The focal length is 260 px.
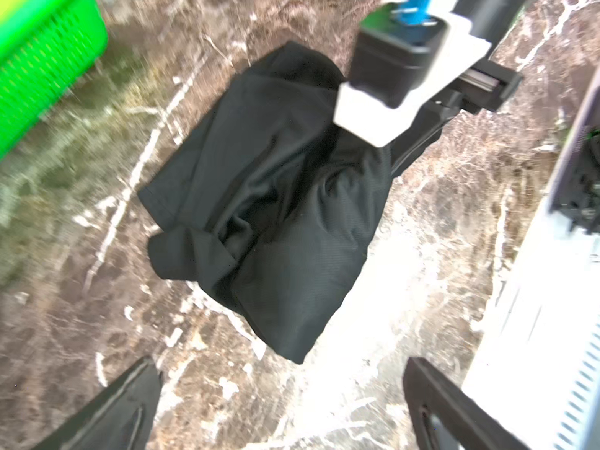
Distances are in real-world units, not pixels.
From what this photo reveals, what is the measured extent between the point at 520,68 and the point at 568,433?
15.90 inches

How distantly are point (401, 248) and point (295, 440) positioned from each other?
0.210 m

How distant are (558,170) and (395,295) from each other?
0.264 meters

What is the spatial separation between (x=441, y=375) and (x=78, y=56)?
1.260 feet

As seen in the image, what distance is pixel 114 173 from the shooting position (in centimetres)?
26.5

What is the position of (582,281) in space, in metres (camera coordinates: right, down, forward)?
(0.322, 0.060, 0.314)

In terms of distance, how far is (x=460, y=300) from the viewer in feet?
0.958

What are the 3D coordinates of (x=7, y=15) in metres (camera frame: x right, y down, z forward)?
(-0.222, -0.149, 0.180)

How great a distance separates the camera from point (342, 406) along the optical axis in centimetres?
25.6

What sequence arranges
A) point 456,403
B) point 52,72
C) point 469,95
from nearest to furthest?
point 456,403, point 469,95, point 52,72

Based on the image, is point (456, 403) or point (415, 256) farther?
point (415, 256)

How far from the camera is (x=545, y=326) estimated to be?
299 mm

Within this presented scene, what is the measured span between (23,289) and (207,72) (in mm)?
287

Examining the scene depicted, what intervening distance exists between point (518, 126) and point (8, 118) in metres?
0.565

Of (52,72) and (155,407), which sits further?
(52,72)

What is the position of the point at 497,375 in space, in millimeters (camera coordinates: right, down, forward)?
(205, 147, 282)

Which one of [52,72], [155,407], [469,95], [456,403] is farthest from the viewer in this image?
[52,72]

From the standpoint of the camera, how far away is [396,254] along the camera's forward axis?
0.292 meters

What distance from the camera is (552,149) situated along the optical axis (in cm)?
34.4

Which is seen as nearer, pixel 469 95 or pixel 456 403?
pixel 456 403

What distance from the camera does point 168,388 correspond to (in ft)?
0.781

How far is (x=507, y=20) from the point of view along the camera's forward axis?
0.158 m

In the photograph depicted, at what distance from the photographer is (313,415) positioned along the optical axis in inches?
9.89
